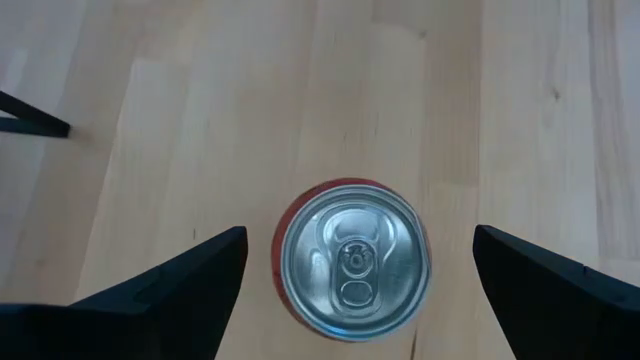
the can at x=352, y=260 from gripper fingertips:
0.7 centimetres.
